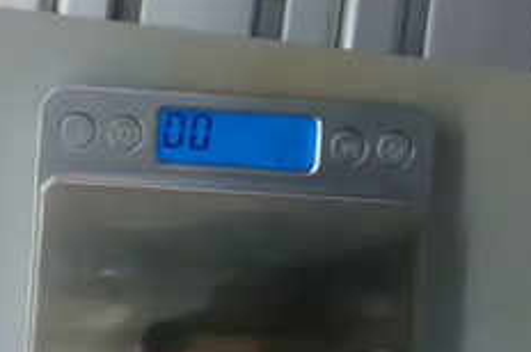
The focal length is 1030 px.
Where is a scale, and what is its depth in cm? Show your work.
Location: (234, 206)
Edges: (35, 235), (417, 258)
Apparent span = √((417 − 35)² + (258 − 235)²) = 383 px
Actual span ≈ 9.9 cm
Distance from the camera = focal length × actual span / apparent span = 1030 × 9.9 / 383 = 26.6 cm
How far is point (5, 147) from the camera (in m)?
0.277
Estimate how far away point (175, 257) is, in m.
0.267
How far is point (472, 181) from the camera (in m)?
0.281
